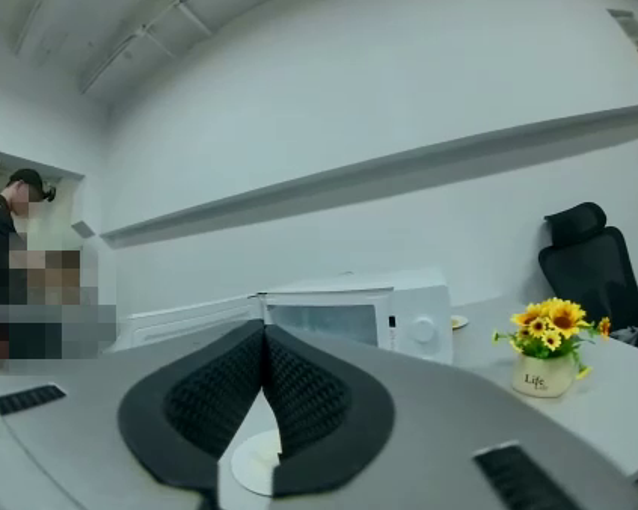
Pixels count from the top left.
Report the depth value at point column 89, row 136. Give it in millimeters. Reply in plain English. In this image, the depth of point column 89, row 136 is roughly 1495 mm.
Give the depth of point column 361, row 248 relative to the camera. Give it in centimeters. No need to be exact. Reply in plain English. The camera is separated from point column 361, row 248 by 116 cm.
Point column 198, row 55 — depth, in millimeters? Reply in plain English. From the viewpoint of this photo, point column 198, row 55 is 1262 mm away.
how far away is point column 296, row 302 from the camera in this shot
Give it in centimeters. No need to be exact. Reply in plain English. Point column 296, row 302 is at a depth of 55 cm.
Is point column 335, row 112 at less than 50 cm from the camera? no
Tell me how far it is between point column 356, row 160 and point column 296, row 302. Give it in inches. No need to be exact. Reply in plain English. Going straight from point column 356, row 160 to point column 296, row 302 covers 29 in.
